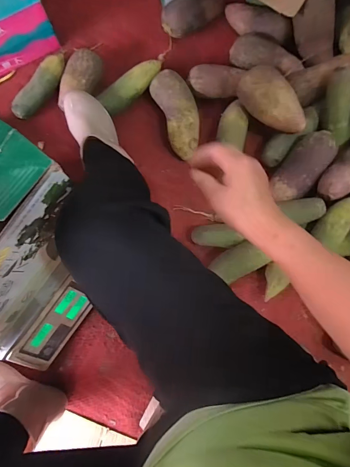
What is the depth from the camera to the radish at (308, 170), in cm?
65.7
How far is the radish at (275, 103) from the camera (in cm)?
63.6
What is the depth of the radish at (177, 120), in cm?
70.5
